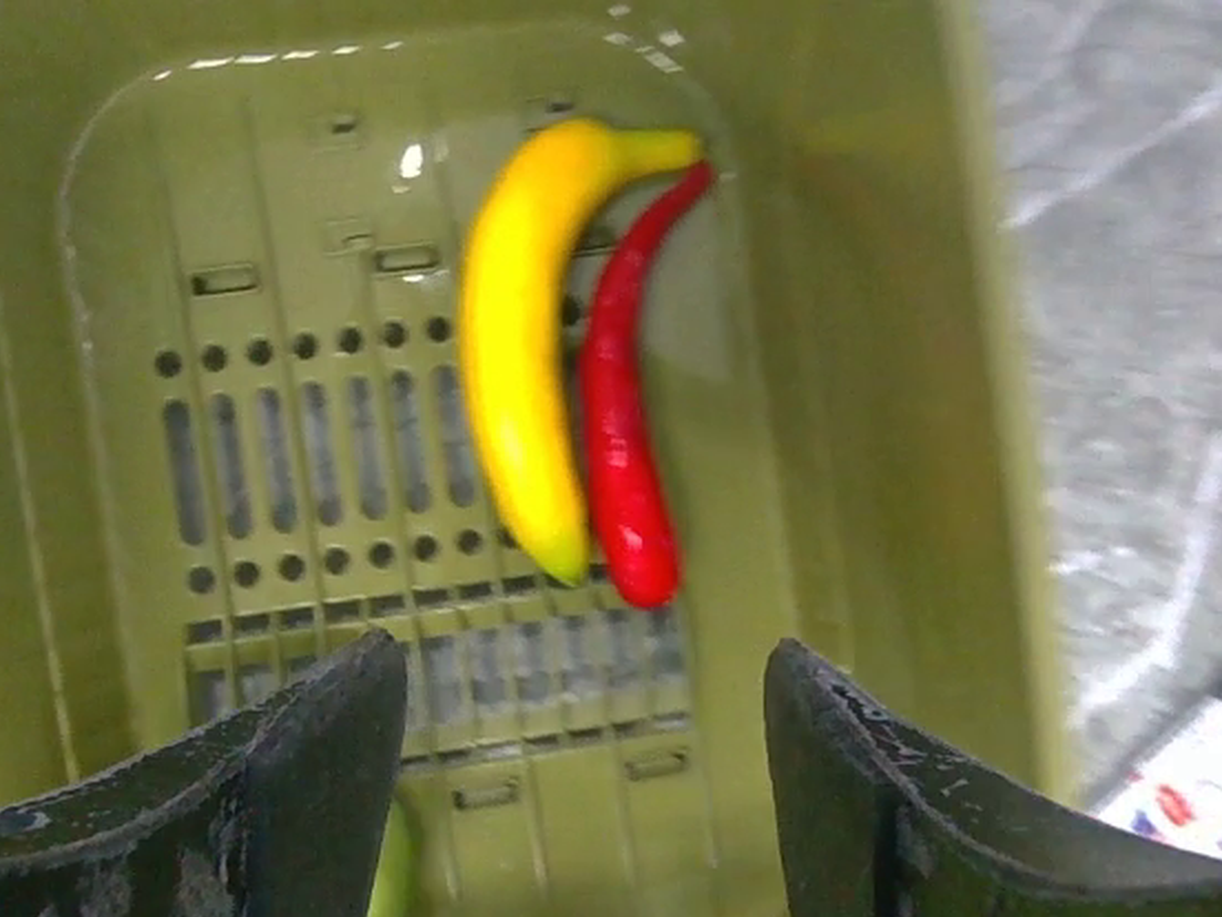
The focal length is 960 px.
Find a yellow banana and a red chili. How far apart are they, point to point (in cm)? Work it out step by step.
Yellow banana: at (581, 156), depth ≈ 31.9 cm
Red chili: at (620, 464), depth ≈ 32.8 cm
Gap in the image plane ≈ 10.3 cm
Depth gap = 32.8 − 31.9 = 0.9 cm
Distance = √(gap in the image plane² + depth gap²) = √(10.3² + 0.9²) = 10.3 cm
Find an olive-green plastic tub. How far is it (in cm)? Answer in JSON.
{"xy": [80, 470], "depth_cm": 32.4}
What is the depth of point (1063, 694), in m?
0.218
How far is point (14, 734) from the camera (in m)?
0.273
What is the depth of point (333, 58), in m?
0.337
